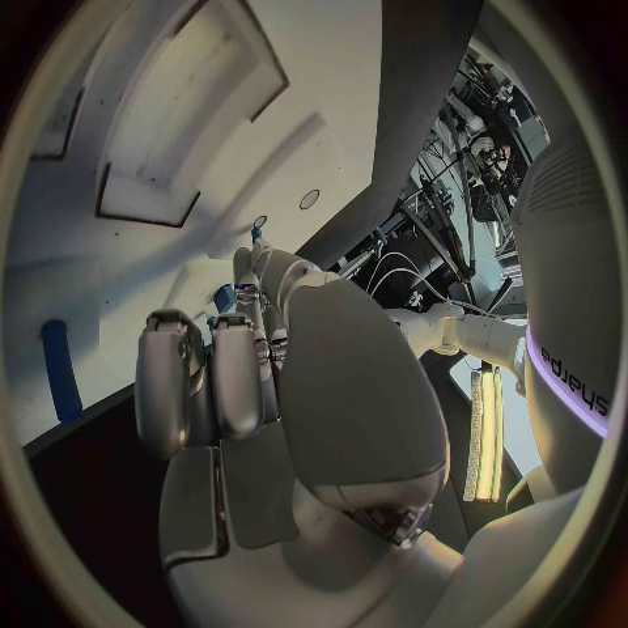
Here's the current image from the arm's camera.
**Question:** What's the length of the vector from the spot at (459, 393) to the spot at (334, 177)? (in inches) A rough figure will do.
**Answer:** Around 104 in

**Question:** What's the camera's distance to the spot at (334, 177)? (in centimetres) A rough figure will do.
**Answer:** Around 16 cm

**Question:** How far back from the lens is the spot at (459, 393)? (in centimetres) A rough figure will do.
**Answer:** Around 169 cm

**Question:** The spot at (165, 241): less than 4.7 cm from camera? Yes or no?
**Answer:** No

